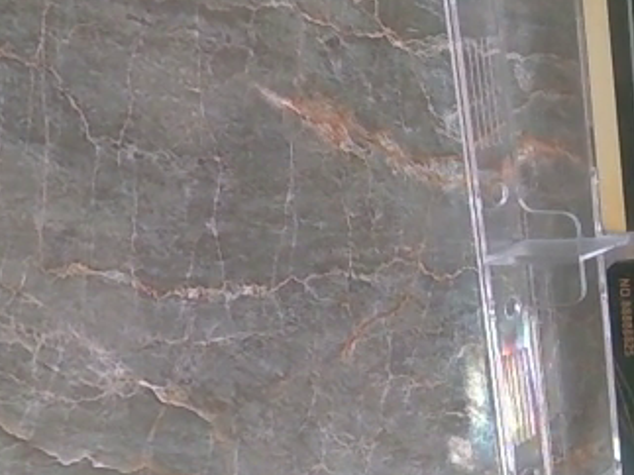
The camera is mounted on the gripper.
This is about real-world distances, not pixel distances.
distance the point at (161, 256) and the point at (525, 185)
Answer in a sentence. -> Measured in 3D, the distance from the point at (161, 256) to the point at (525, 185) is 0.133 meters.
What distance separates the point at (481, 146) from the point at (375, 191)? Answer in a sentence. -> The vector from the point at (481, 146) to the point at (375, 191) has a length of 0.045 meters.
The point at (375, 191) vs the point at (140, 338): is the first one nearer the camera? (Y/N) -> N
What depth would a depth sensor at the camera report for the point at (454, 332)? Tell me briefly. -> The point at (454, 332) sits 0.246 meters from the camera.
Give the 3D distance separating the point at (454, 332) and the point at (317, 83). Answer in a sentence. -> The distance from the point at (454, 332) to the point at (317, 83) is 0.089 meters.
